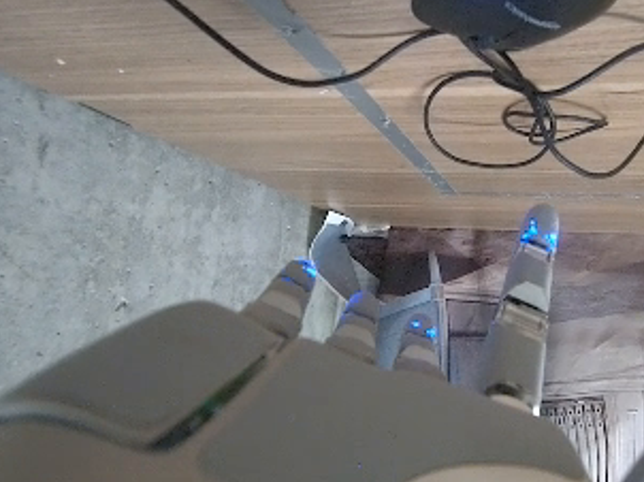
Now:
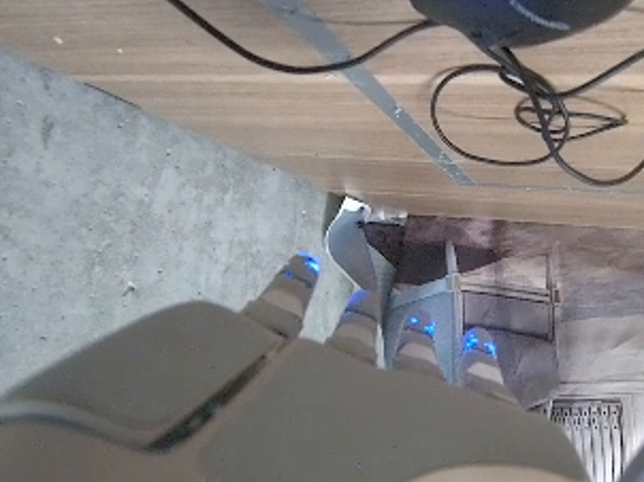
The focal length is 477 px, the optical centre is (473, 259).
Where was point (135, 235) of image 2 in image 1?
[127, 251]
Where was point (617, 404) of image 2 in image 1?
[600, 401]
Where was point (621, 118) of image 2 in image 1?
[602, 120]
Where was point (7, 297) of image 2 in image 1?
[4, 313]
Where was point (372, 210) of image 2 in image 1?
[354, 223]
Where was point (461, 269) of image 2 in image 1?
[445, 278]
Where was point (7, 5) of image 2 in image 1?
[14, 29]
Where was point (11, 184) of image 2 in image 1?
[8, 202]
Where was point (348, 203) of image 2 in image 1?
[331, 217]
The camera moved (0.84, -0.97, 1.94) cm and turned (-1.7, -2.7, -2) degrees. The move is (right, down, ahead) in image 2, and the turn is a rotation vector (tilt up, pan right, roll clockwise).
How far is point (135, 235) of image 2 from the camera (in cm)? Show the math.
Same point in image 1: (127, 251)
Lens distortion: small
Corrected for the turn = (127, 251) rotated by (1.7, 2.7, 2) degrees = (160, 226)
Parallax in x = 160 − 135 = 25 px
Pixels from centre = 160 − 473 = -313 px
Depth = (focal length × move right − pixels from centre × move ahead) / parallax = (477 × 0.84 − (-313) × 1.94) / 25 = (400.68 − (-607.22)) / 25 = 1007.9 / 25 = 40.3 cm
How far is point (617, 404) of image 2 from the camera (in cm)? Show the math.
Same point in image 1: (600, 401)
Lens distortion: small, but non-square pixels can throw off triangulation
Estimated depth ≈ 66.4 cm
